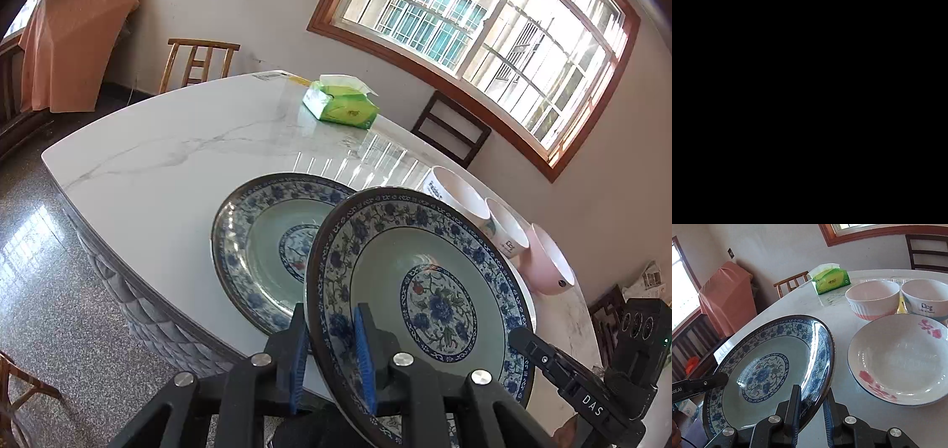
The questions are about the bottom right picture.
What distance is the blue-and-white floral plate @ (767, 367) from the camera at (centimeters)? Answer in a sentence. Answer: The image puts the blue-and-white floral plate @ (767, 367) at a depth of 18.7 centimetres.
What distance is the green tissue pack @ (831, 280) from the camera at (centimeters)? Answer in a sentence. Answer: The image puts the green tissue pack @ (831, 280) at a depth of 51.6 centimetres.
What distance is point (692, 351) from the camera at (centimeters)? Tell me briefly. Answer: The image puts point (692, 351) at a depth of 211.7 centimetres.
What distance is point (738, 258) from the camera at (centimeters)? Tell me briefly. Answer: The image puts point (738, 258) at a depth of 211.8 centimetres.
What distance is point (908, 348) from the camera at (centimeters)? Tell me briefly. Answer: The image puts point (908, 348) at a depth of 20.6 centimetres.
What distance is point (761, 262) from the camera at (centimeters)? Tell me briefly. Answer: The image puts point (761, 262) at a depth of 186.8 centimetres.
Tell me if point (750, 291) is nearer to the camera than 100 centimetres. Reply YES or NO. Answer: NO
